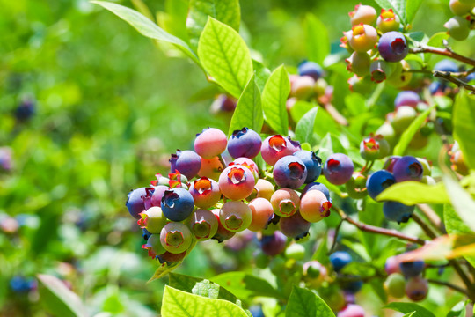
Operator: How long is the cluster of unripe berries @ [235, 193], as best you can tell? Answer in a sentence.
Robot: Tip to tip, the cluster of unripe berries @ [235, 193] measures about 0.086m.
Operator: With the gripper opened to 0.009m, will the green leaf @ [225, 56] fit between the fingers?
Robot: Nope.
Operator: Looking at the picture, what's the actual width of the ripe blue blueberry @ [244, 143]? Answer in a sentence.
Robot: The ripe blue blueberry @ [244, 143] measures 0.013m across.
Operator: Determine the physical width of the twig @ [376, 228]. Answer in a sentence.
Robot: The twig @ [376, 228] has a width of 0.003m.
